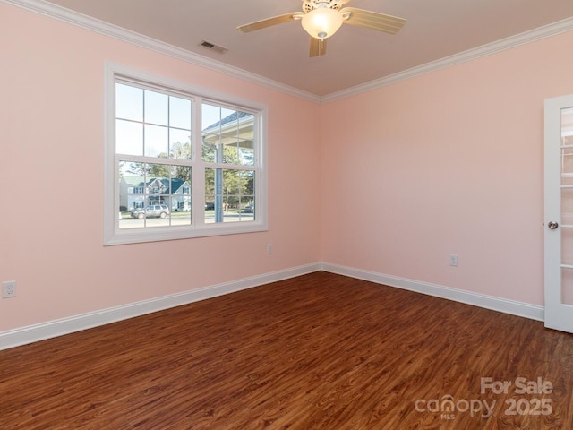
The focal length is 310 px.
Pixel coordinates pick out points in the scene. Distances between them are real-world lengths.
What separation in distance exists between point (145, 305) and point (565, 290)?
399 cm

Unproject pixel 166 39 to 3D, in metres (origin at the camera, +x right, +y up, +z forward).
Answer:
(-1.22, 1.78, 3.12)

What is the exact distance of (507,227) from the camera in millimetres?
3160

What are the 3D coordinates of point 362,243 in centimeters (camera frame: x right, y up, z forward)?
(110, -41, 447)

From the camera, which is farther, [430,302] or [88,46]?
[430,302]

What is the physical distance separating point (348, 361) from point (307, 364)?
305 mm

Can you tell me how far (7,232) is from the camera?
244 cm

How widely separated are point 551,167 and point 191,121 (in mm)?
3638

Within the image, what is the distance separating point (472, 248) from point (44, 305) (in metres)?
4.22

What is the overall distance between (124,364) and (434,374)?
7.12 ft

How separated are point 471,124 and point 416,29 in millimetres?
1213

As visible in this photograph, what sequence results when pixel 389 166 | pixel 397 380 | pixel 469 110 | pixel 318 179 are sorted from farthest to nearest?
pixel 318 179 → pixel 389 166 → pixel 469 110 → pixel 397 380

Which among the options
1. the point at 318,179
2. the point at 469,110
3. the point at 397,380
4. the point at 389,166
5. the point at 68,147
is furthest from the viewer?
the point at 318,179

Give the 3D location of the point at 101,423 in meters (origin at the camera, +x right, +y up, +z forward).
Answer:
(-0.98, -1.10, 1.62)

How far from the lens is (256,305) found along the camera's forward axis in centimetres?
342

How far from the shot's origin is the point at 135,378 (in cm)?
203

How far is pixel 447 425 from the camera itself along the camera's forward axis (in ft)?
5.30

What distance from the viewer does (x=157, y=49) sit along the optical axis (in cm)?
318

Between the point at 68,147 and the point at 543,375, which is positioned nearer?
the point at 543,375

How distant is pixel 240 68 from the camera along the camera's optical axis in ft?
12.5

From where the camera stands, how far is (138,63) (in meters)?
3.08

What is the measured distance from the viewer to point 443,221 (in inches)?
143

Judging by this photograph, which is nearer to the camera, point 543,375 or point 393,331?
point 543,375
